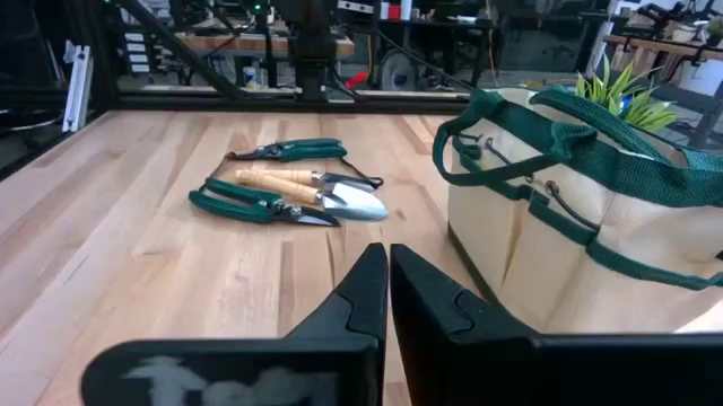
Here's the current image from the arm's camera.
(1) If the small green leafy plant @ column 646, row 114 should be pushed away from the thin dark strap @ column 375, row 181, do the fingers go on its left or right side in the camera image?
Solution: left
(2) If this photo were flipped top-to-bottom, which side of the thin dark strap @ column 375, row 181 would the small green leafy plant @ column 646, row 114 be on: right or left?
Solution: right
(3) If the two objects were actually the same size, which would look bigger in the image, the small green leafy plant @ column 646, row 114 or the thin dark strap @ column 375, row 181?
Solution: the small green leafy plant
(4) In a depth visualization where nearer surfaces are drawn brighter, which would appear brighter, the thin dark strap @ column 375, row 181 or the small green leafy plant @ column 646, row 114?
Solution: the small green leafy plant
